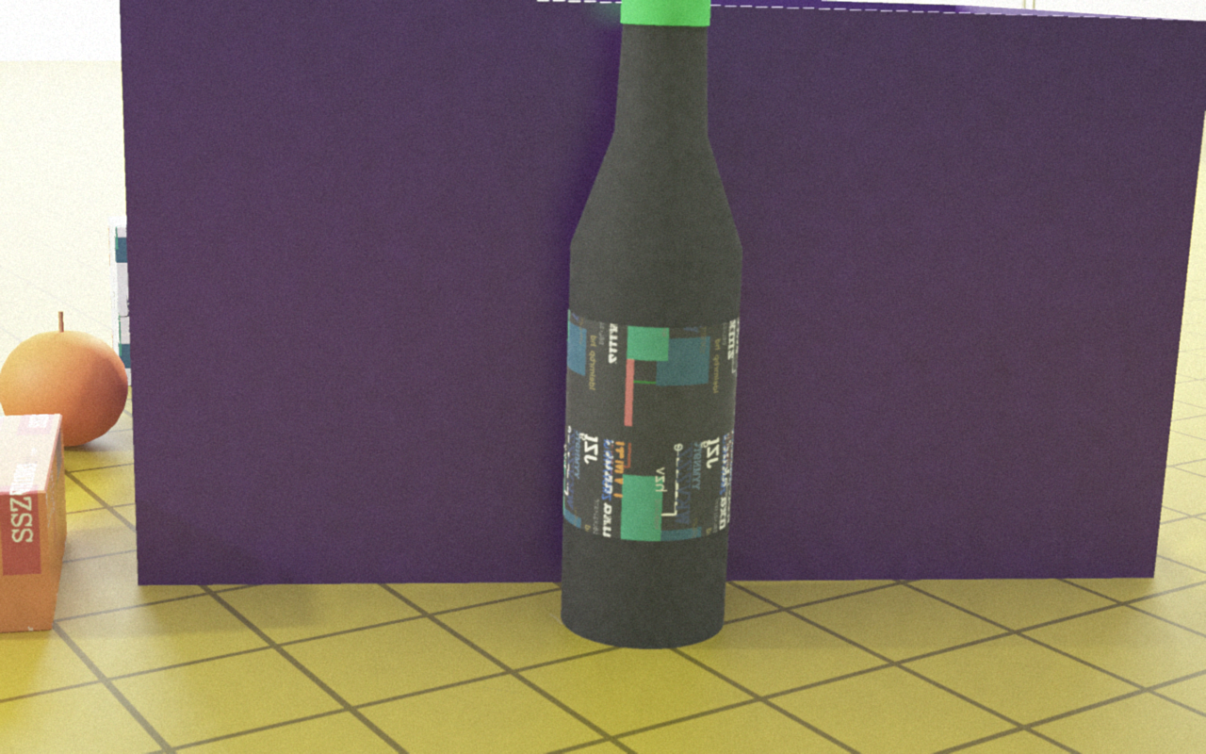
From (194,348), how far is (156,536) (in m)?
0.074

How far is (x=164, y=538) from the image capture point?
0.643 meters

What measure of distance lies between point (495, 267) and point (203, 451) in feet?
0.421

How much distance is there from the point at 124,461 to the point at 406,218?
25.6 centimetres

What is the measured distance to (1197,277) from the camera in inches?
56.04

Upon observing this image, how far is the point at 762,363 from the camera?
651 millimetres

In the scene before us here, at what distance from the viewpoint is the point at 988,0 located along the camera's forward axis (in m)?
4.818

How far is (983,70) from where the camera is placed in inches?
24.98

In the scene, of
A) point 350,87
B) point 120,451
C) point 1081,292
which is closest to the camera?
point 350,87

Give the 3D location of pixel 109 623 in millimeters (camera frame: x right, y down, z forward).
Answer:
(-175, 88, 608)

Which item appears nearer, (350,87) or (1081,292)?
(350,87)

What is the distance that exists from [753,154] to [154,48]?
21.8 centimetres

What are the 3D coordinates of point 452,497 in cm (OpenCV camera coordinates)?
(-5.7, 4.6, 65.1)

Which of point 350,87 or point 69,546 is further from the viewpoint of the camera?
point 69,546

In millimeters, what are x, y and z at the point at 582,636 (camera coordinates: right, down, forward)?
(-7, 92, 609)

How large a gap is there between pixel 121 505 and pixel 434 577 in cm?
16.7

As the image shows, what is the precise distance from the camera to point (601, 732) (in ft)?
1.748

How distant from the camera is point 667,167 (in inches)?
22.52

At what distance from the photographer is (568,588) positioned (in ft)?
2.011

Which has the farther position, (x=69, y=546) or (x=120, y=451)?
(x=120, y=451)

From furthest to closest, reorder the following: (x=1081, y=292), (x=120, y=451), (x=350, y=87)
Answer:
(x=120, y=451) > (x=1081, y=292) > (x=350, y=87)

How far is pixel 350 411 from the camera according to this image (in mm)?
639

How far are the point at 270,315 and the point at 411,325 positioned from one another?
51 millimetres
